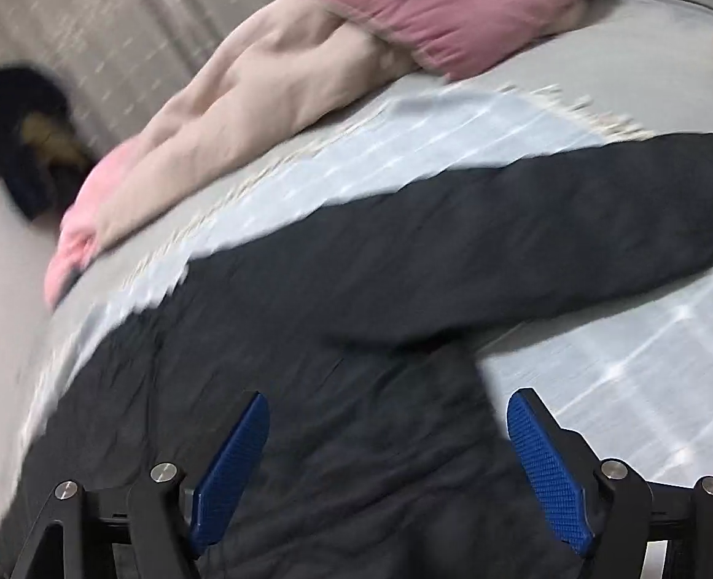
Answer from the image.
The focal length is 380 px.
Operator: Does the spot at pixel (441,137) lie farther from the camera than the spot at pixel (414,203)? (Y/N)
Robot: Y
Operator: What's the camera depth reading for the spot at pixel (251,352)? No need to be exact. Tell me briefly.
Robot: The camera is 329 mm from the spot at pixel (251,352).
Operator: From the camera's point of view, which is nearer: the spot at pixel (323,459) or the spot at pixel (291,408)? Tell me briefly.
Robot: Going with the spot at pixel (323,459).
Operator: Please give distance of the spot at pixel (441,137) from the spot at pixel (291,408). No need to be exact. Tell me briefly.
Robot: Estimated: 371 mm.
